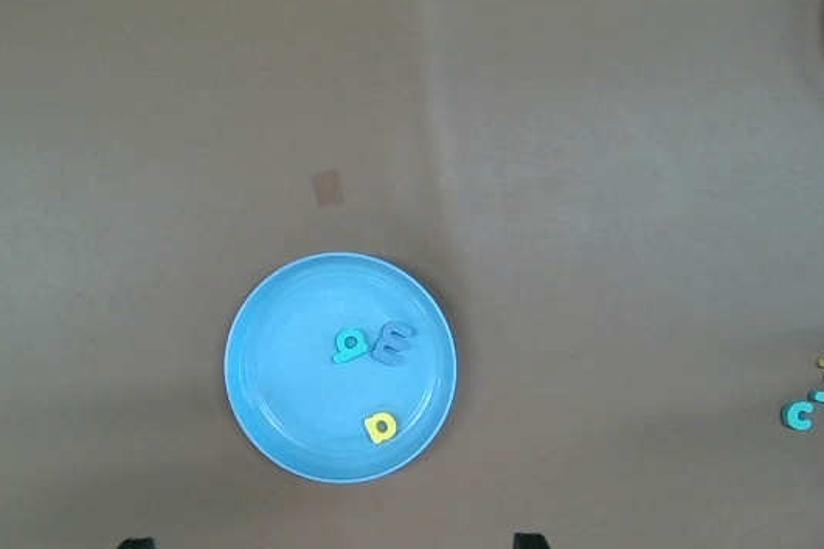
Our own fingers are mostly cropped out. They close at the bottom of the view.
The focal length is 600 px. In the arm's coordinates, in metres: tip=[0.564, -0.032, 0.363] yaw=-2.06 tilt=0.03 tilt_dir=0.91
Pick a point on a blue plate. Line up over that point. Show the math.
Blue plate: pixel (303, 405)
Where the gripper would land: (377, 356)
Offset right in the picture ~ -0.068 m
Offset up in the picture ~ -0.043 m
Picture right, in the arm's axes = (cos(yaw), sin(yaw)) = (cos(-2.06), sin(-2.06)) = (-0.470, -0.883)
Picture up, in the arm's axes = (-sin(yaw), cos(yaw)) = (0.883, -0.470)
Move = offset right * picture right + offset up * picture up = -0.068 * (-0.470, -0.883) + (-0.043) * (0.883, -0.470) = (-0.006, 0.080) m
Goal = tip + move = (0.564, -0.032) + (-0.006, 0.080) = (0.558, 0.048) m
Distance to move = sqrt((-0.006)**2 + 0.080**2) = 0.080 m
Lined up to begin with (within 0.02 m)? 0.080 >= 0.02, so no
